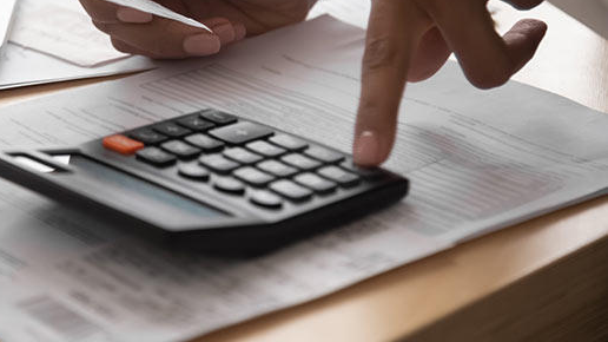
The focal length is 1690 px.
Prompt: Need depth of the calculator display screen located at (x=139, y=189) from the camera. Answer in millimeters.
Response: Roughly 633mm from the viewpoint.

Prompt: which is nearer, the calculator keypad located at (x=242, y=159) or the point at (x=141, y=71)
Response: the calculator keypad located at (x=242, y=159)

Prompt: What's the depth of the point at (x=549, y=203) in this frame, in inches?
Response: The camera is 25.9in from the point at (x=549, y=203).

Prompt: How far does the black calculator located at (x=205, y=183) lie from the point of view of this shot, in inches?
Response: The camera is 25.1in from the black calculator located at (x=205, y=183).

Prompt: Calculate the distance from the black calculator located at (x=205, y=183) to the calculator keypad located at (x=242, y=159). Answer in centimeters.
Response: The distance is about 2.4cm.

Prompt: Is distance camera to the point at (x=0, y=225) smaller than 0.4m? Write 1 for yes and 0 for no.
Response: 0

